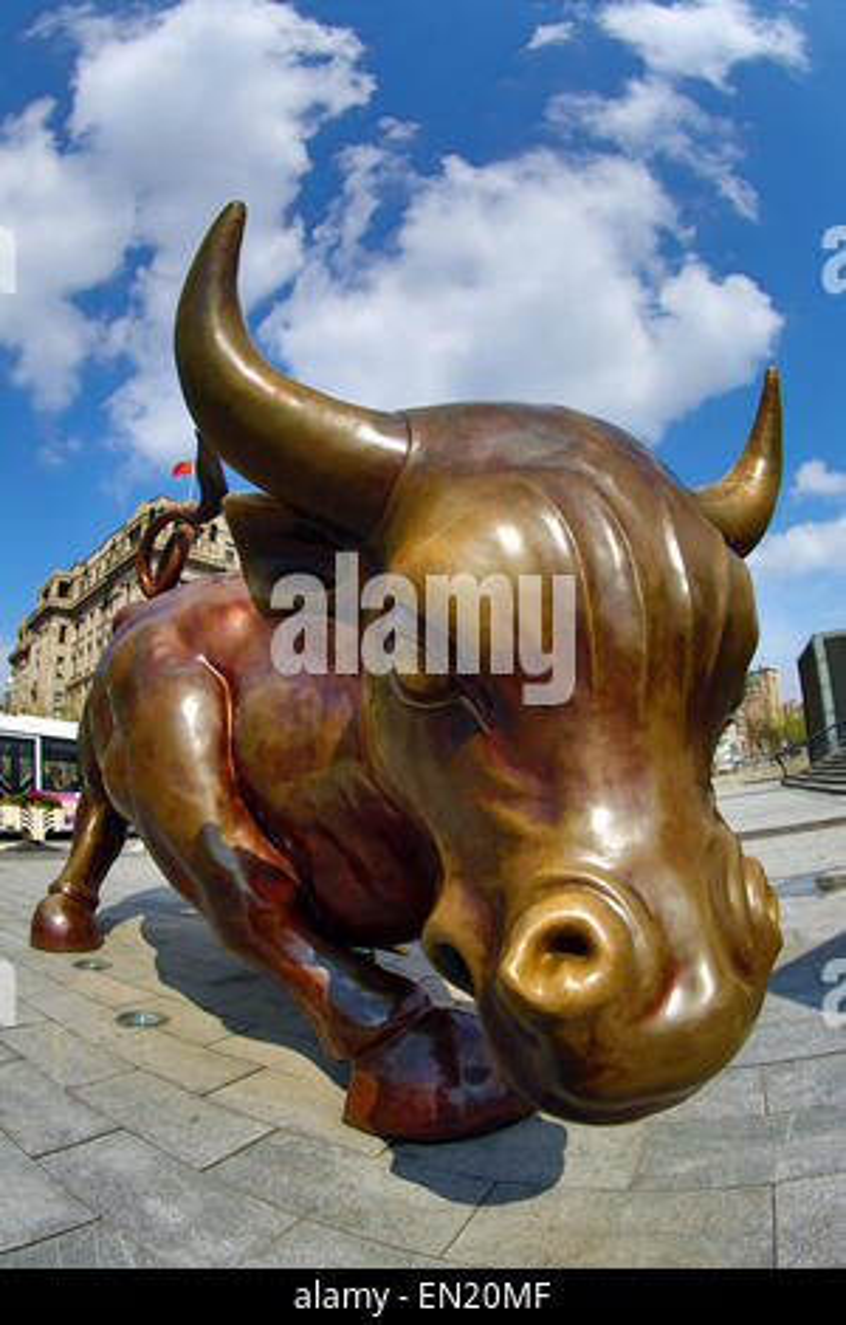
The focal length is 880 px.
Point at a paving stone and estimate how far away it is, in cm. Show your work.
Position in the image: (618, 1230)
Edges: (461, 1233), (771, 1227)
Size in pixels = sqrt((771 - 461)^2 + (1233 - 1227)^2) = 310 px
Real size ≈ 50.0 cm
Distance = focal length * real size / size in pixels = 880 * 50.0 / 310 = 141.9 cm
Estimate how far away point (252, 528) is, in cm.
188.4
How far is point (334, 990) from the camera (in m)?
2.044
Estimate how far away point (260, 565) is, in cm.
195.8
